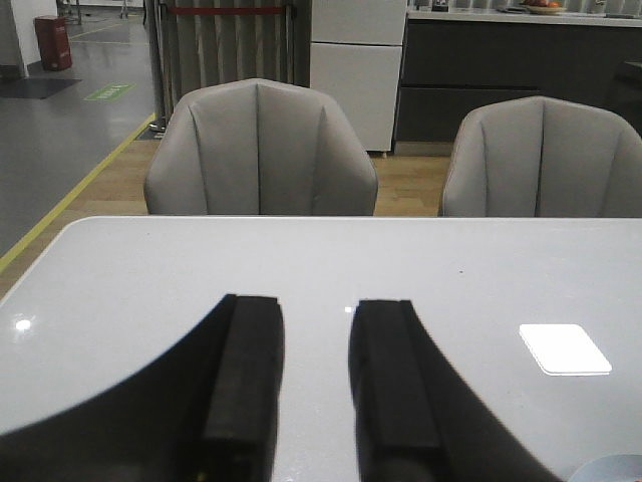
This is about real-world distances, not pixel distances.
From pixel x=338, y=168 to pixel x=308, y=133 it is 11 cm.
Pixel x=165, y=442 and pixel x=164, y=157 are 100 cm apart.
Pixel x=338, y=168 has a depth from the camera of 107 cm.
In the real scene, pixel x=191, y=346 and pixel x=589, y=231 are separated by 92 cm, point to point.
